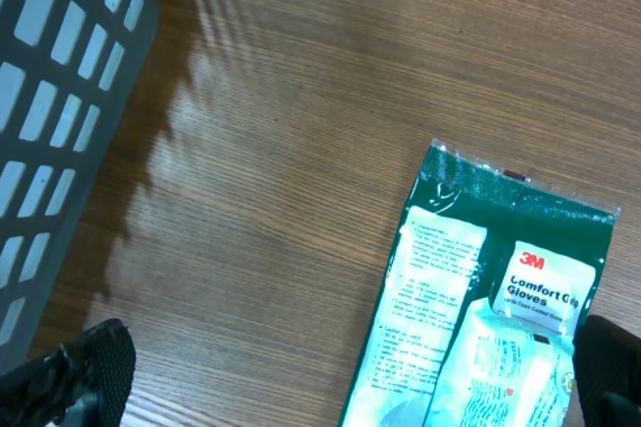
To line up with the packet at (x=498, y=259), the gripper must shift right.
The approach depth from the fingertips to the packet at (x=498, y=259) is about 6.1 in.
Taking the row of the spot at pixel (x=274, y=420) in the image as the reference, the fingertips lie above it.
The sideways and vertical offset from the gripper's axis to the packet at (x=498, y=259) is 3.6 in right and 3.4 in down.
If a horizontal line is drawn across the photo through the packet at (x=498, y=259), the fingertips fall below it.
